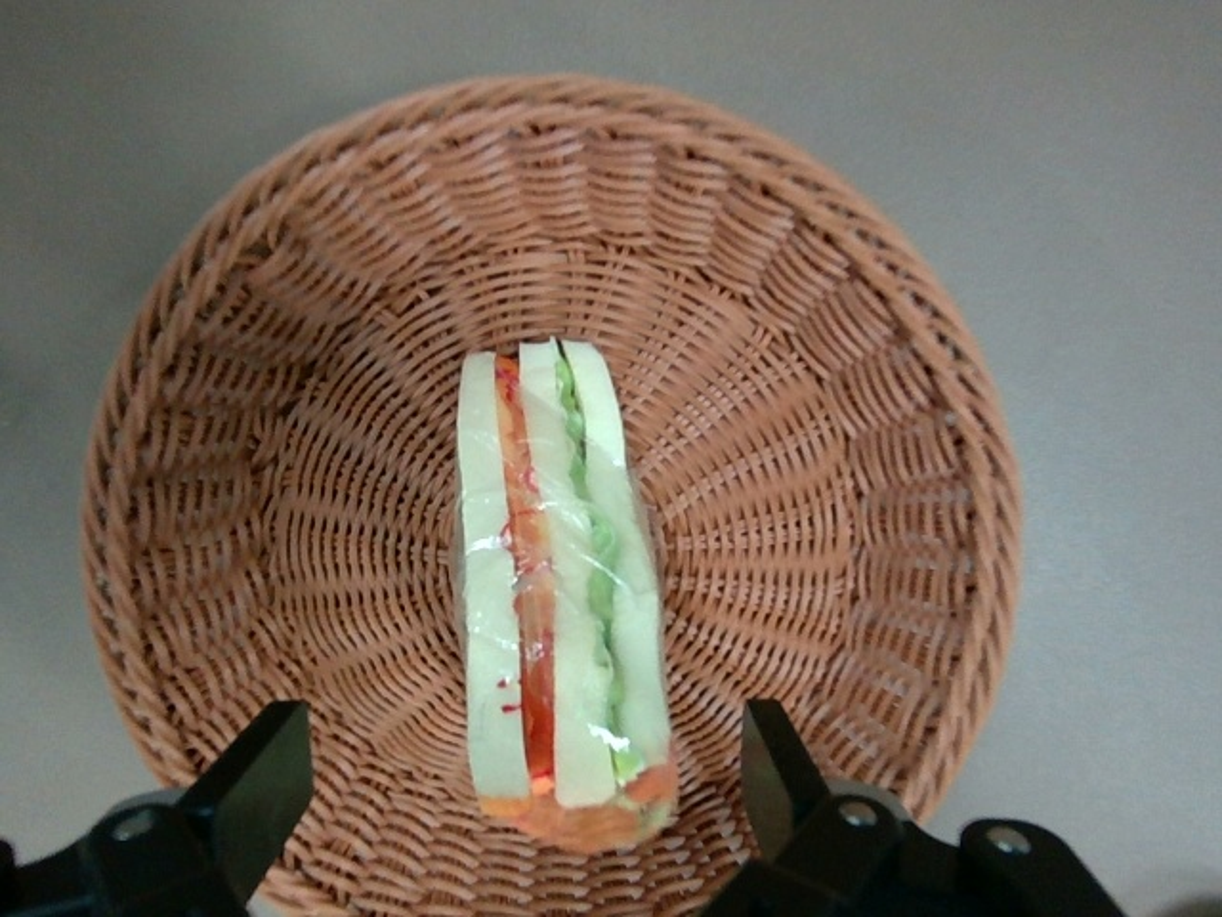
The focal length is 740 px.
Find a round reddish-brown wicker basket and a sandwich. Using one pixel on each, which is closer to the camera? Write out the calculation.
Round reddish-brown wicker basket: pixel (860, 478), depth ~ 26.1 cm
Sandwich: pixel (554, 593), depth ~ 19.4 cm
Compare the depths: 19.4 < 26.1
Answer: sandwich
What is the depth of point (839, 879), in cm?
9.1
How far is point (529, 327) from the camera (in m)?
0.262
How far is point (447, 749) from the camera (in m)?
0.282
